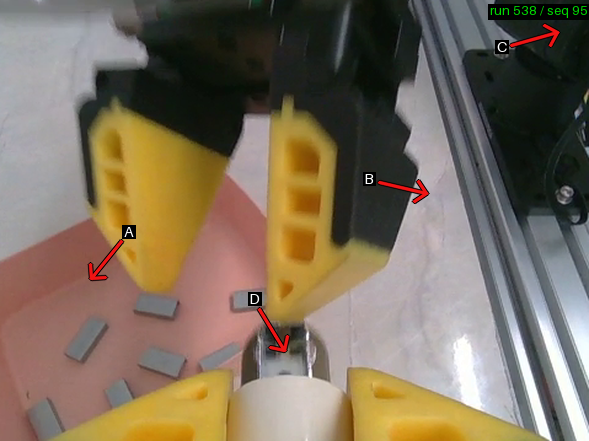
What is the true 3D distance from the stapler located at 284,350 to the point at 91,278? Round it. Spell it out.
Twenty-seven centimetres
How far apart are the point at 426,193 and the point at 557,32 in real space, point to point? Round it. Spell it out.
Fourteen centimetres
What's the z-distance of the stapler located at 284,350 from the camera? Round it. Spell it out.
Nine centimetres
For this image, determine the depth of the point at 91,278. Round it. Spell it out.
Thirty-two centimetres
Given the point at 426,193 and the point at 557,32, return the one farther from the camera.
The point at 426,193
